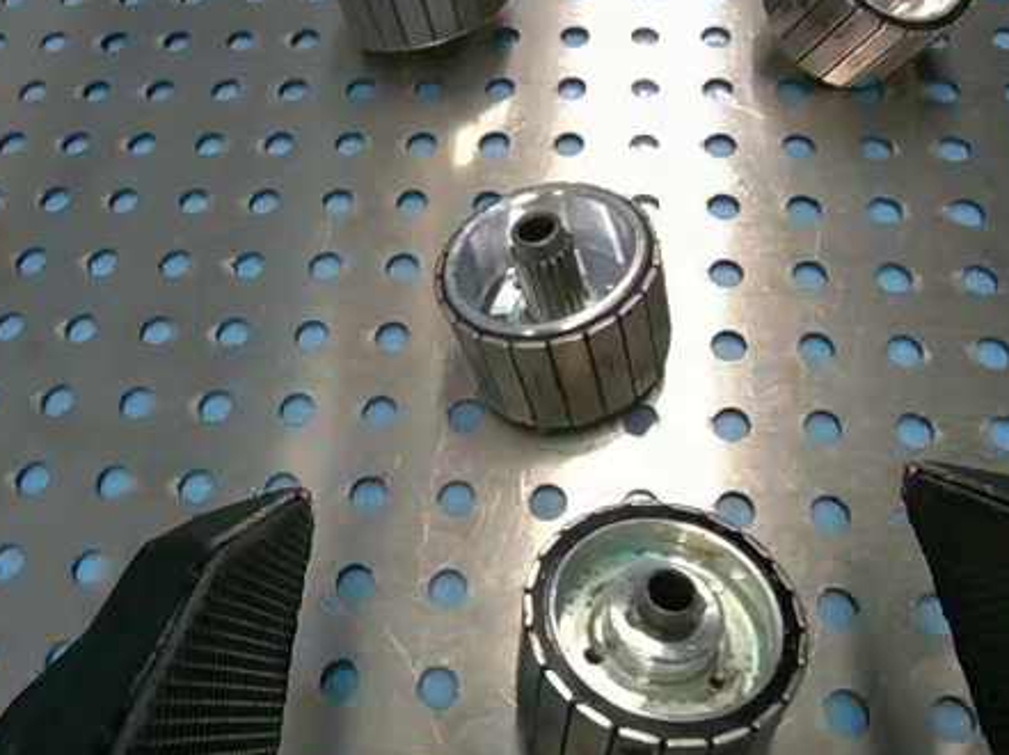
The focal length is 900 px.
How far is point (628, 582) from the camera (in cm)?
11.3
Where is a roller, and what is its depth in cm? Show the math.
Pixel: (660, 664)
Edge pixels: (525, 595), (768, 733)
Apparent size = sqrt((768 - 525)^2 + (733 - 595)^2) = 279 px
Real size ≈ 3.3 cm
Distance from the camera = focal length * real size / apparent size = 900 * 3.3 / 279 = 10.6 cm
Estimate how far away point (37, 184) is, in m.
0.18
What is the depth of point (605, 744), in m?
0.11
